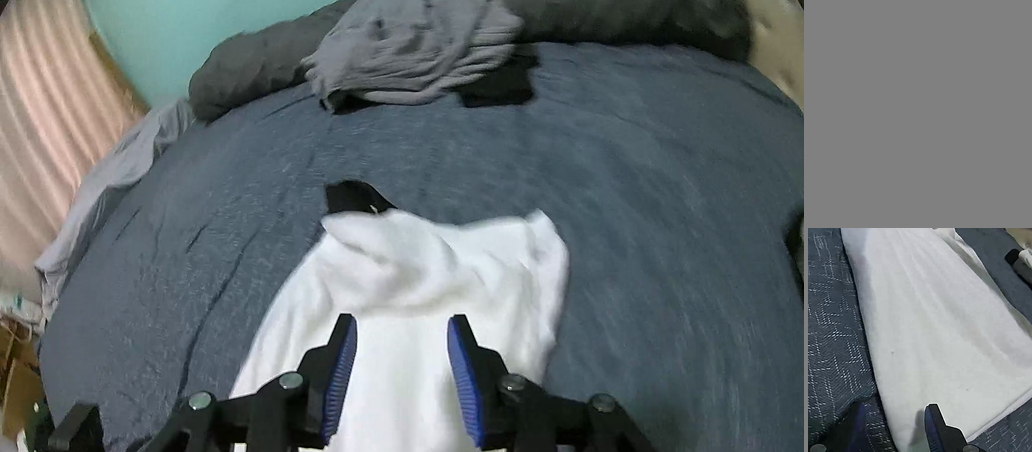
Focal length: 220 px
Guess how far pixel (977, 238) is from the lens. Measure in inches. Just the number. 20.4
Guess how far the white garment located at (928, 302) is from the lens. Measure in inches. Just the number. 7.3
Guess how far pixel (983, 413) is from the lens. Measure in inches. Just the number. 6.3
Guess how far pixel (898, 426) is from the lens. Measure in inches. Just the number. 4.7
Guess how far pixel (912, 354) is from the lens. Measure in inches. Just the number. 5.9
